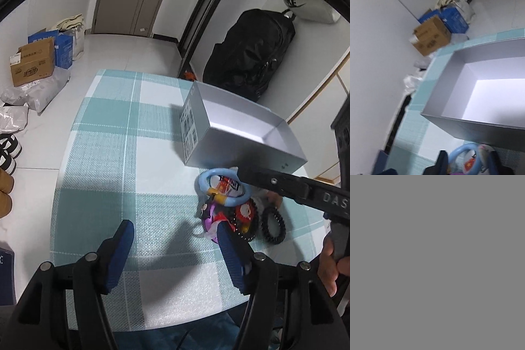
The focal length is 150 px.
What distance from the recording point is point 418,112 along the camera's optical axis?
0.262 m

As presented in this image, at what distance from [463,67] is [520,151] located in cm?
12.7

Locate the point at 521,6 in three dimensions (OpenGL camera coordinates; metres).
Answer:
(0.760, 0.878, -1.130)

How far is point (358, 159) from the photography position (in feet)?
2.646

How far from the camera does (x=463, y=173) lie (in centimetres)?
13.1

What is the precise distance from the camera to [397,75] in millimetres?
1123

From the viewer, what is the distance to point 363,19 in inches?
36.23

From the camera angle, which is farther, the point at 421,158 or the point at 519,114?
the point at 421,158

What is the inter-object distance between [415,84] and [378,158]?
59.7 cm

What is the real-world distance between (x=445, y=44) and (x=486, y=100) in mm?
994

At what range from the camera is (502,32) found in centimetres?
26.1

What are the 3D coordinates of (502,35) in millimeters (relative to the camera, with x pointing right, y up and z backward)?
(120, 107, -253)

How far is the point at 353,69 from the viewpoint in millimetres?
880

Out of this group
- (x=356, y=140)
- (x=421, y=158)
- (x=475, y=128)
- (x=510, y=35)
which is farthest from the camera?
(x=356, y=140)

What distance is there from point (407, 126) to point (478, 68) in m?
0.162

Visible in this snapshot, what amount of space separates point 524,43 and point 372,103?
1010mm

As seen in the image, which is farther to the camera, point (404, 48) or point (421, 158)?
point (404, 48)

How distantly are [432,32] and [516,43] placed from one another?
1004mm

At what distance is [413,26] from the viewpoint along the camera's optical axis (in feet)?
4.111

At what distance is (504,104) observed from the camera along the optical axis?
0.158m

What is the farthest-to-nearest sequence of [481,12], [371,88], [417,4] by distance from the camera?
[481,12] → [417,4] → [371,88]

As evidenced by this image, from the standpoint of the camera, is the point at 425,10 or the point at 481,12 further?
the point at 481,12

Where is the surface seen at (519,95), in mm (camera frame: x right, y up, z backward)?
(95, -6, -151)
